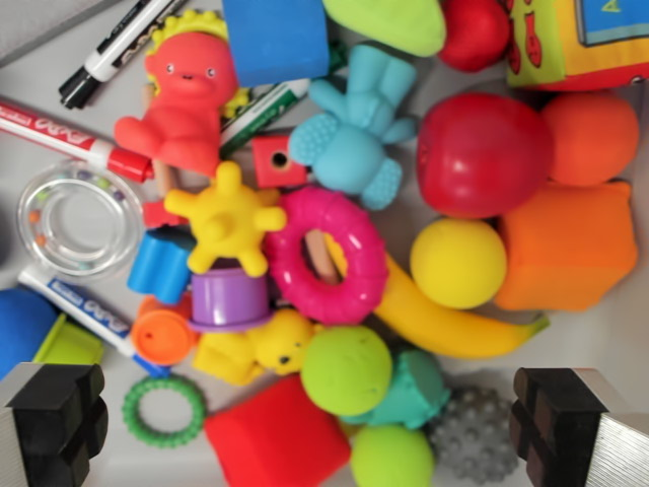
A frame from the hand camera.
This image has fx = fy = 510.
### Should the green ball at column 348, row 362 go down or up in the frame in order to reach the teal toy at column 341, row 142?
up

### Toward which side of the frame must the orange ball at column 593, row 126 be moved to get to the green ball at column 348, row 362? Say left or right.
left

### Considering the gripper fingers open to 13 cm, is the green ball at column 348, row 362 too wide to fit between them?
no

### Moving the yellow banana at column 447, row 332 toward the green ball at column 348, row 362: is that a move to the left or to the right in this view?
left

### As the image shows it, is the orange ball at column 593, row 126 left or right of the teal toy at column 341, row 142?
right

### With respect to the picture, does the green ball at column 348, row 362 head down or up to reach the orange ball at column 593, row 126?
up

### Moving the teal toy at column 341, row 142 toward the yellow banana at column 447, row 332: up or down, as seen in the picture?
down

